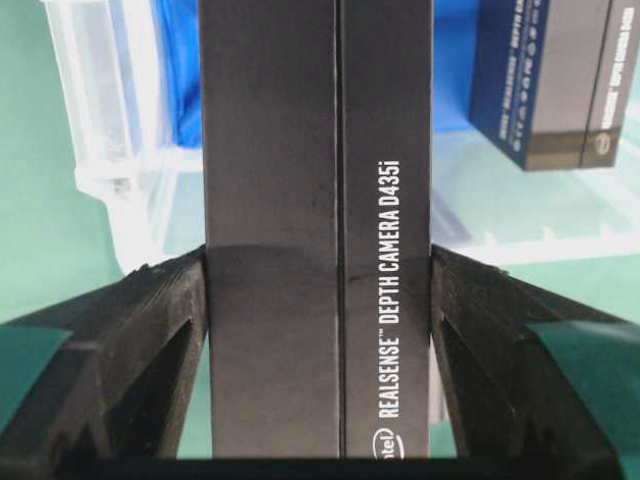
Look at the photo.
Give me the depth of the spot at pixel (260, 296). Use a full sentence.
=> From the viewpoint of this photo, the spot at pixel (260, 296) is 15.5 centimetres away.
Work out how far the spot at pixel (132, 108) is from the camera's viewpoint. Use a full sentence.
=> Looking through the camera, the spot at pixel (132, 108) is about 26.6 centimetres away.
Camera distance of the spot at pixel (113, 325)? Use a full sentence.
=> The distance from the camera to the spot at pixel (113, 325) comes out to 10.6 centimetres.
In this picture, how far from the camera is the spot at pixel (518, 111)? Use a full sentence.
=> The photo places the spot at pixel (518, 111) at a depth of 34.2 centimetres.
